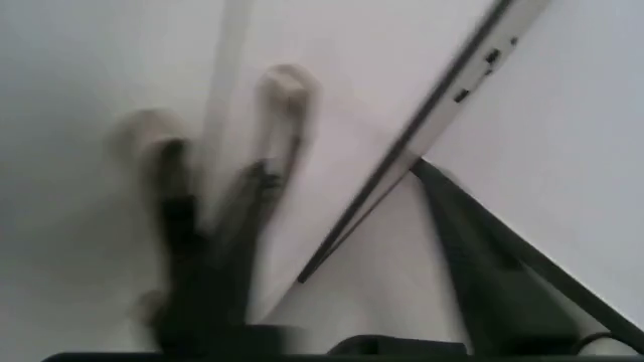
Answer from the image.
- Find the depth of the point at (564, 47). Tell me briefly.
- Depth: 79.6 cm.
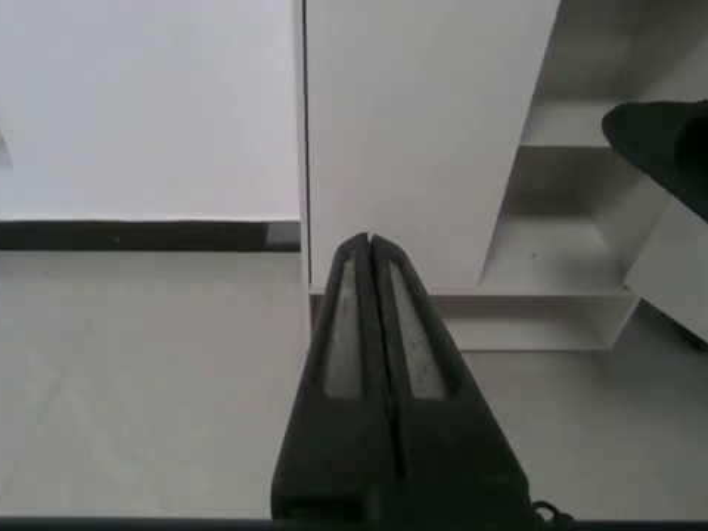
- Find the depth of the point at (18, 398). Tell me briefly.
- Depth: 72.4 cm.
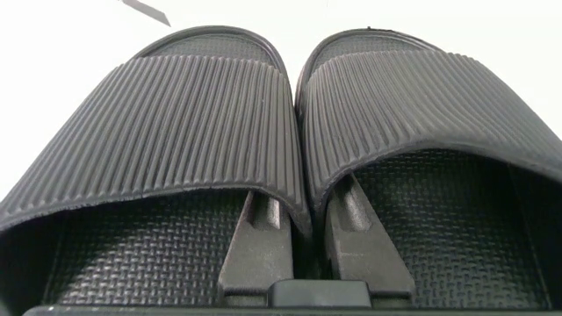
- Find the depth of the point at (455, 189). Tell me briefly.
- Depth: 10.6 cm.
